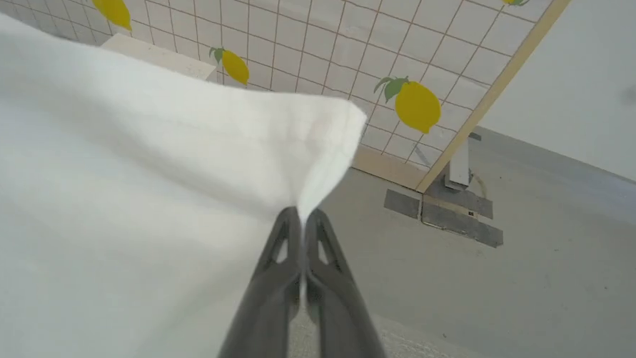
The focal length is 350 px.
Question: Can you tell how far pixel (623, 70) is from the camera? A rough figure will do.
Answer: 64 centimetres.

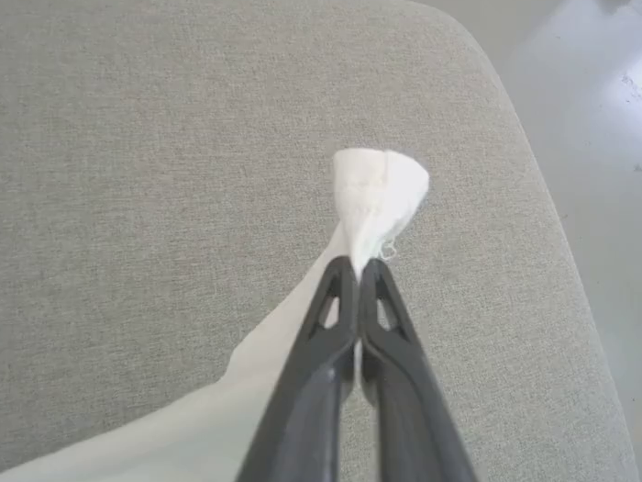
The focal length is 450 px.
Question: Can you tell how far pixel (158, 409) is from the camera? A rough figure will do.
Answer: 23 centimetres.

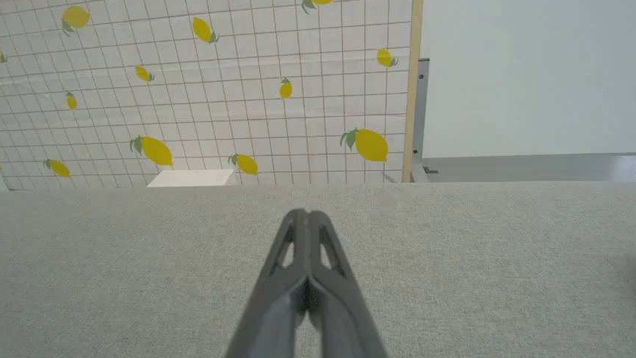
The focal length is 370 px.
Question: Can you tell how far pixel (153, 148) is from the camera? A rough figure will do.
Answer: 99 centimetres.

